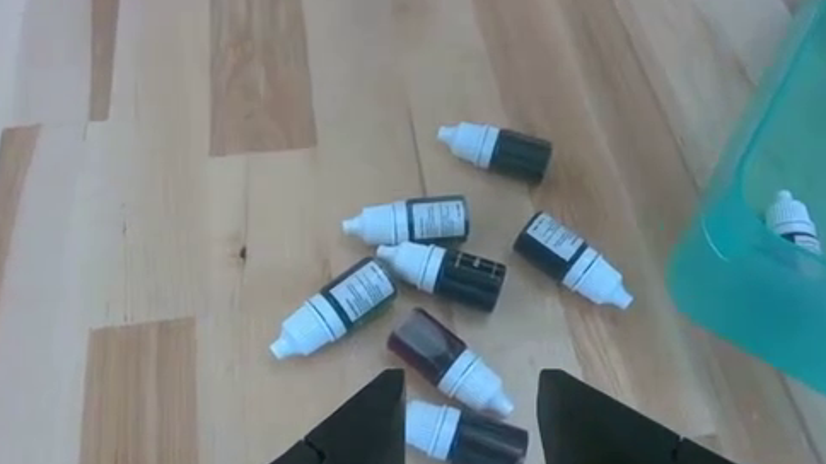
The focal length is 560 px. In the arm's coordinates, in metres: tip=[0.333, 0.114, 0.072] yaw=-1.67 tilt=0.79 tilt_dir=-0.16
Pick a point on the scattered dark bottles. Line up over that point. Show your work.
Scattered dark bottles: at (449, 277)
Going straight down, the gripper lands at: (437, 450)
Offset right in the image ≈ 0.005 m
Offset up in the image ≈ 0.062 m
Image right, in the arm's axes = (cos(yaw), sin(yaw)) = (cos(-1.67), sin(-1.67)) = (-0.099, -0.995)
Image up, in the arm's axes = (-sin(yaw), cos(yaw)) = (0.995, -0.099)
Move = offset right × image right + offset up × image up = 0.005 × (-0.099, -0.995) + 0.062 × (0.995, -0.099) = (0.061, -0.011) m
Goal = tip + move = (0.333, 0.114) + (0.061, -0.011) = (0.394, 0.103) m
Length of the move = √(0.061² + (-0.011)²) = 0.062 m
Lined up already (within 0.02 m)? 0.062 ≥ 0.02, so no
